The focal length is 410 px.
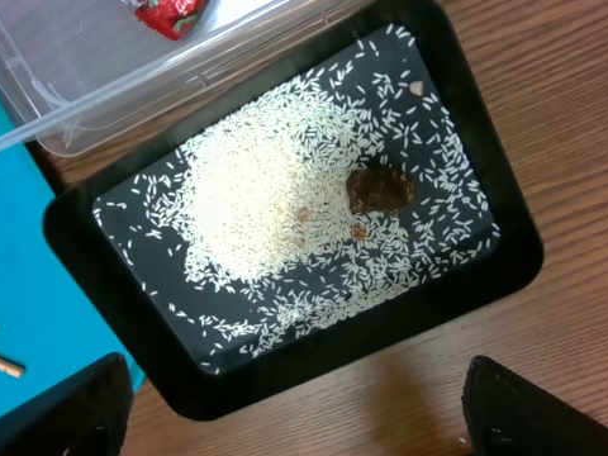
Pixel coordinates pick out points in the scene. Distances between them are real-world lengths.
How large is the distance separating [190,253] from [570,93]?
0.27 meters

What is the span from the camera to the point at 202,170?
277 millimetres

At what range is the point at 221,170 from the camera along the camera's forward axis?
27.6 centimetres

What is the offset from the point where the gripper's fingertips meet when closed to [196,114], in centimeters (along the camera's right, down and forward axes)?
(-6.0, -10.0, 14.1)

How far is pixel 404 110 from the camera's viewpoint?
0.26 m

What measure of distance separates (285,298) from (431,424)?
0.530 ft

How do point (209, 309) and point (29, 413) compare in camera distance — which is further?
point (209, 309)

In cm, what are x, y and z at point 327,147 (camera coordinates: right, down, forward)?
(1.5, -5.3, 26.9)

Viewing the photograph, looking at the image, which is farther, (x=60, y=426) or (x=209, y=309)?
(x=209, y=309)

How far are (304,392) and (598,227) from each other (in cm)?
24.4

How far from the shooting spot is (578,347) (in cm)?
30.8

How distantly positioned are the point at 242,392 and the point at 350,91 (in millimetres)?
227

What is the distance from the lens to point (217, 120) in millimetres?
266

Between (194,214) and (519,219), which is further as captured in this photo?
(194,214)

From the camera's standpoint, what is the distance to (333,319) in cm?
30.9

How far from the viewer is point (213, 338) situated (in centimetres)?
31.8

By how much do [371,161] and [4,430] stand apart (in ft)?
0.79

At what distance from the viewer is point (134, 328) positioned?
292 mm

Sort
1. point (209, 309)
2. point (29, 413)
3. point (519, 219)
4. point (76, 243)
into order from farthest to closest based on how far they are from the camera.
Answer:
1. point (209, 309)
2. point (76, 243)
3. point (519, 219)
4. point (29, 413)

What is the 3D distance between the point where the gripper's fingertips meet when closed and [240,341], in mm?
234

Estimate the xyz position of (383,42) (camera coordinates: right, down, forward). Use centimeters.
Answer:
(4.8, -11.2, 24.8)

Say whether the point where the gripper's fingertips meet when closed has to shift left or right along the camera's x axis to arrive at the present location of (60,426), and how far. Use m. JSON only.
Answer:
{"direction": "left", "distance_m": 0.038}

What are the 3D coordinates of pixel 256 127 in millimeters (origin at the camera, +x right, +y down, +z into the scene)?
(-31, -66, 267)

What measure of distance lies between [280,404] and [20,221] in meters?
0.24

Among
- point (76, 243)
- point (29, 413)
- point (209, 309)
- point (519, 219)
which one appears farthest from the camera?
point (209, 309)

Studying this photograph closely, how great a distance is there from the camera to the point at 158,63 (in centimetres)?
25.7

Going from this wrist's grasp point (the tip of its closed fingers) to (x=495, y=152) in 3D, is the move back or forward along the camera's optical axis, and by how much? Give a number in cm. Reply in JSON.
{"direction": "forward", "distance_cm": 14.2}
